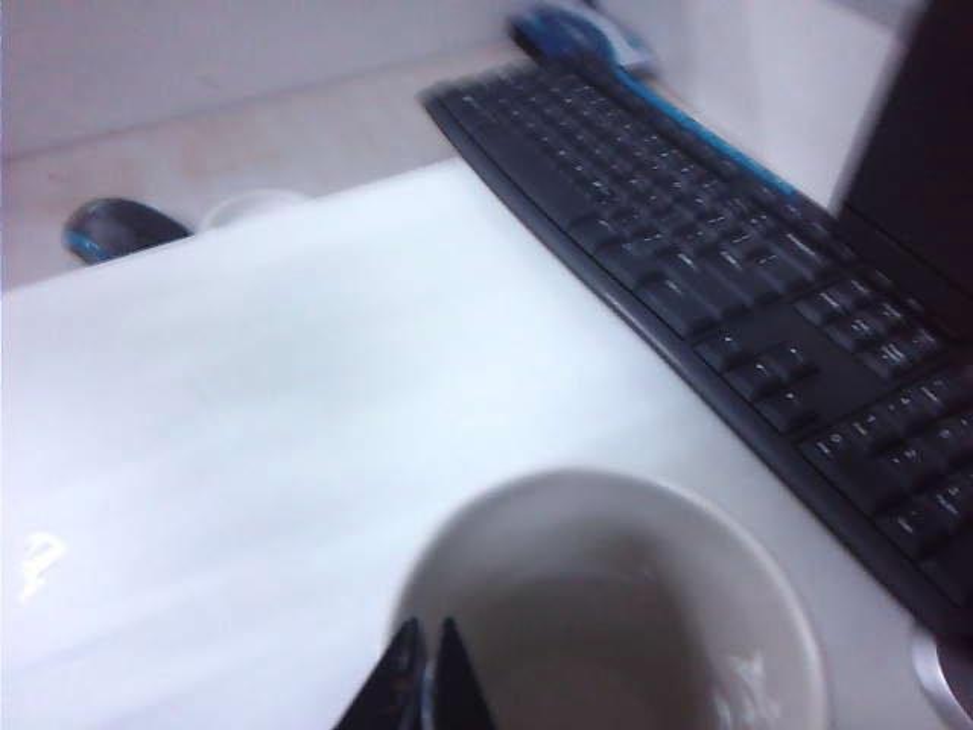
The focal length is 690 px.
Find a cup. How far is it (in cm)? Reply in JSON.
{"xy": [613, 604], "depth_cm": 17.7}
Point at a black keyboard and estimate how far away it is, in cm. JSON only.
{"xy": [826, 365], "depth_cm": 29.6}
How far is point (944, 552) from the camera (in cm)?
23.8
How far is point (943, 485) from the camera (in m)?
0.256
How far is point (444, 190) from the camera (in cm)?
43.5
